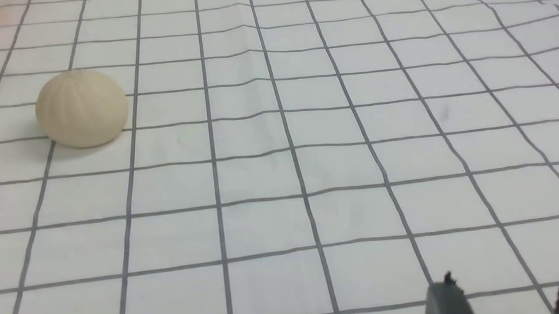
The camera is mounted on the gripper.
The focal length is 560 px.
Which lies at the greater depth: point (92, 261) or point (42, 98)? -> point (42, 98)
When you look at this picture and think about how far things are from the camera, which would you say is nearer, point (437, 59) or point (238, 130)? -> point (238, 130)
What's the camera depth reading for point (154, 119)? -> roughly 372 mm
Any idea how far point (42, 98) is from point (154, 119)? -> roughly 68 mm
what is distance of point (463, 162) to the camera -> roughly 330 mm
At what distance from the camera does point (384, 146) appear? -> roughly 344 mm
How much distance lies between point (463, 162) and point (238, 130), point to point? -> roughly 139 mm
